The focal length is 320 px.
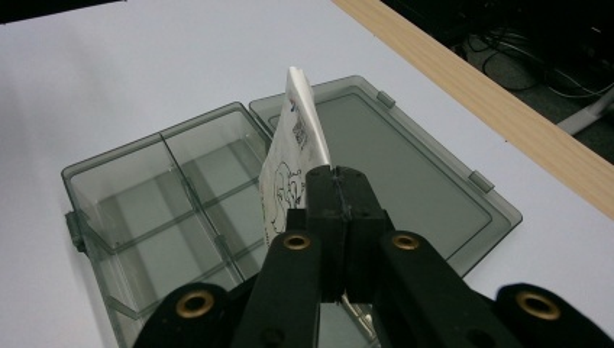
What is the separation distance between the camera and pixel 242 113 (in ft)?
0.83

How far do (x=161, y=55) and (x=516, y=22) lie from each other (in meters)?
1.85

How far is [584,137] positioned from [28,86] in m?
1.68

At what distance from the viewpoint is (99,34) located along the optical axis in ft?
1.15

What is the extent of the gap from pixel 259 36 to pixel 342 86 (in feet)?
0.43

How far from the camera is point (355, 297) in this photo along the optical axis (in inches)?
3.07

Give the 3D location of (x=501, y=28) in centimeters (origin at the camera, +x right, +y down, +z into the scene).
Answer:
(100.5, -74.6, 160.6)

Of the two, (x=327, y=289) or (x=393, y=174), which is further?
(x=393, y=174)

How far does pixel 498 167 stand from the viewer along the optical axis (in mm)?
284

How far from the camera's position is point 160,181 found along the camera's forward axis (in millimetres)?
247

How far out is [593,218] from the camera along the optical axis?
10.20 inches

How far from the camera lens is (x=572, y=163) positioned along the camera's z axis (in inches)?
12.19

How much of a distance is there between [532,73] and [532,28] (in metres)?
0.24

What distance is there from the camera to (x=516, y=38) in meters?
1.56

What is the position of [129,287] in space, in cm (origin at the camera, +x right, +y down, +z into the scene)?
(-11.4, 7.4, 20.1)

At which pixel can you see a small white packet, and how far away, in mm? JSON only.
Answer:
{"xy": [290, 166], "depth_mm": 134}

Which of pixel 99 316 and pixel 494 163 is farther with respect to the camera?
pixel 494 163

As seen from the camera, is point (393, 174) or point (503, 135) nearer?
point (393, 174)

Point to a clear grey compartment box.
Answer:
(146, 218)
